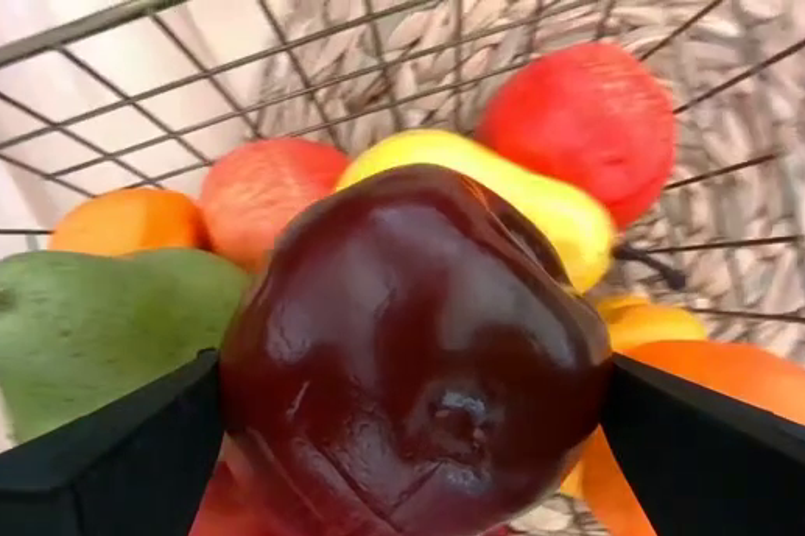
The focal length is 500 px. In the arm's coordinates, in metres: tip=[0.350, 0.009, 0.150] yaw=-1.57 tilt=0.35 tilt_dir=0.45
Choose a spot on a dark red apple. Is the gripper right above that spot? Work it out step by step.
Dark red apple: pixel (413, 366)
Going straight down, the gripper lands at: (420, 367)
Gap right in the image ≈ 0.001 m
Gap up in the image ≈ 0.007 m
Image right, in the arm's axes = (cos(yaw), sin(yaw)) = (cos(-1.57), sin(-1.57)) = (0.001, -1.000)
Image up, in the arm's axes = (-sin(yaw), cos(yaw)) = (1.000, 0.001)
Move = gap right × image right + gap up × image up = 0.001 × (0.001, -1.000) + 0.007 × (1.000, 0.001) = (0.007, -0.001) m
Target = tip + move = (0.350, 0.009) + (0.007, -0.001) = (0.357, 0.008) m
Length of the move = √(0.007² + (-0.001)²) = 0.007 m
Lined up (within 0.02 m)? 0.007 < 0.02, so yes
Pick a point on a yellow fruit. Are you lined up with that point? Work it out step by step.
Yellow fruit: pixel (530, 193)
Going straight down, the gripper lands at: (420, 367)
Gap right in the image ≈ 0.029 m
Gap up in the image ≈ 0.043 m
Image right, in the arm's axes = (cos(yaw), sin(yaw)) = (cos(-1.57), sin(-1.57)) = (0.001, -1.000)
Image up, in the arm's axes = (-sin(yaw), cos(yaw)) = (1.000, 0.001)
Move = gap right × image right + gap up × image up = 0.029 × (0.001, -1.000) + 0.043 × (1.000, 0.001) = (0.043, -0.029) m
Target = tip + move = (0.350, 0.009) + (0.043, -0.029) = (0.393, -0.020) m
Length of the move = √(0.043² + (-0.029)²) = 0.052 m
Lined up (within 0.02 m)? 0.052 ≥ 0.02, so no
